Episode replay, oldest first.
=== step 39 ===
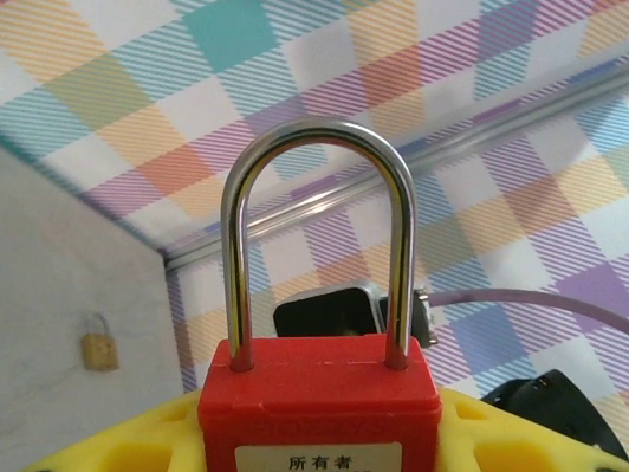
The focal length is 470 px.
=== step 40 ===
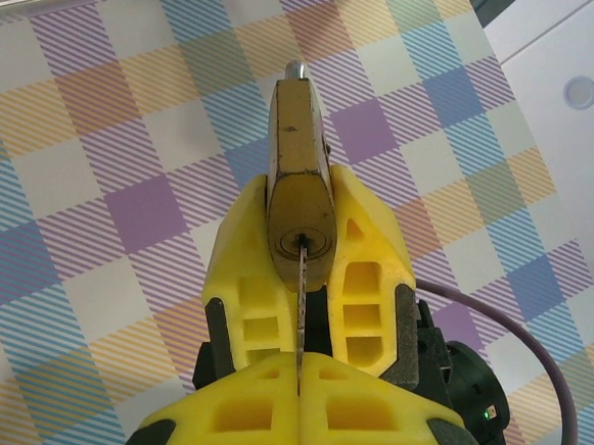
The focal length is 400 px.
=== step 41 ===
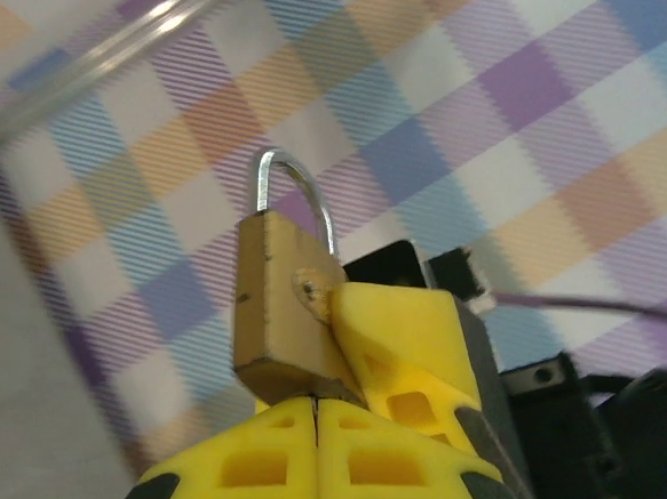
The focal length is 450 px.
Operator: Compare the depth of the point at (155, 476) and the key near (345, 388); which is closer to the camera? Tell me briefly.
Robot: The point at (155, 476) is the nearer one.
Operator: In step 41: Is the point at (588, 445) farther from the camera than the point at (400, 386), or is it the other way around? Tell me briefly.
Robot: That would be the point at (588, 445).
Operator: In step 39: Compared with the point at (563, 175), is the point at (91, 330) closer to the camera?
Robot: Yes
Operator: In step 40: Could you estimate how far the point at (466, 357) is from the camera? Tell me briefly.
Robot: Looks like 23.0 centimeters.
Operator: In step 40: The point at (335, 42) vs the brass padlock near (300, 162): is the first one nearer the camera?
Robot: No
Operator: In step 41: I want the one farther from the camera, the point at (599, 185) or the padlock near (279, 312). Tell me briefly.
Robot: The point at (599, 185) lies farther out.
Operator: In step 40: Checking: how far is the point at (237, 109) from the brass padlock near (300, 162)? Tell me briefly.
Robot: The distance is about 53.9 centimeters.
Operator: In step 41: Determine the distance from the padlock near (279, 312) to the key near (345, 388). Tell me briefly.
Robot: Just about 2.3 centimeters.
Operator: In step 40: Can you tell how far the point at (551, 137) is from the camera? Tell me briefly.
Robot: Around 169.6 centimeters.
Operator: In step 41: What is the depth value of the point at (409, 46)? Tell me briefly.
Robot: It's 58.6 centimeters away.
